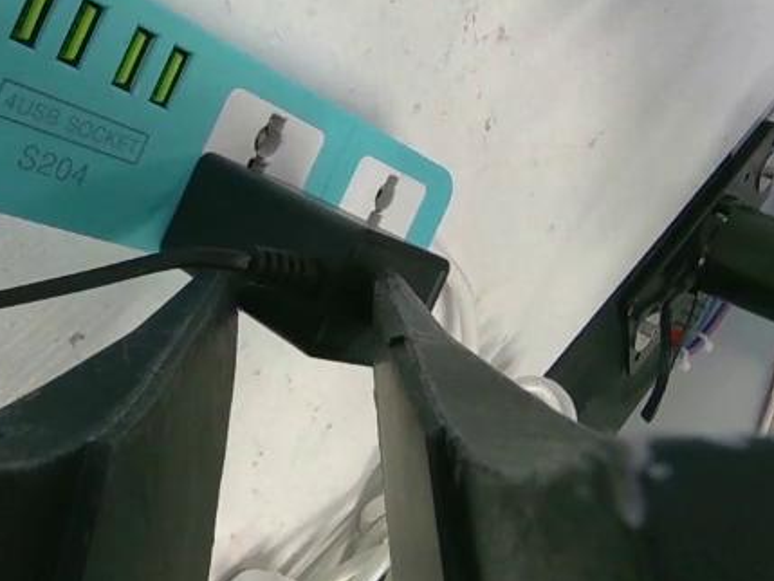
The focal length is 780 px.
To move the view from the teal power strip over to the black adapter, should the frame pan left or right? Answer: right
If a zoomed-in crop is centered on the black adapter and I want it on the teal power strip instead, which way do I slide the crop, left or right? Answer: left
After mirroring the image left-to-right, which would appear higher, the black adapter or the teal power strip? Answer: the teal power strip
